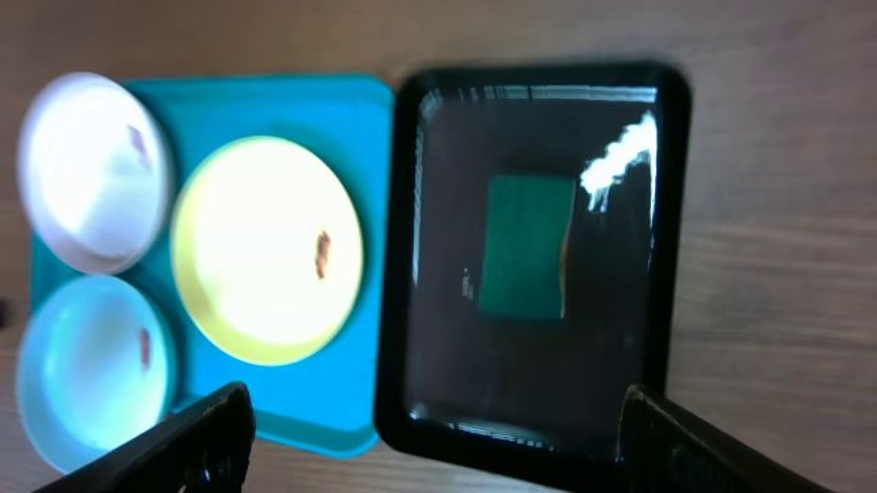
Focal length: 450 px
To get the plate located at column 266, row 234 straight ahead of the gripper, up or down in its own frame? down
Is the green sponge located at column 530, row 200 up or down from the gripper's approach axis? down
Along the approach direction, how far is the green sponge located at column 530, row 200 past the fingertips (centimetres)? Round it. ~20 cm
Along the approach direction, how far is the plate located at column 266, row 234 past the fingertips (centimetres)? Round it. ~27 cm
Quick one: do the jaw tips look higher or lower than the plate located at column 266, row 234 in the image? lower
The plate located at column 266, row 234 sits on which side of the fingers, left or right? left
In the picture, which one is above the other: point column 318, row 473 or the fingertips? the fingertips
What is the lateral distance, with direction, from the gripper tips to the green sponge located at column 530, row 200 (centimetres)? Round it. 6 cm to the right
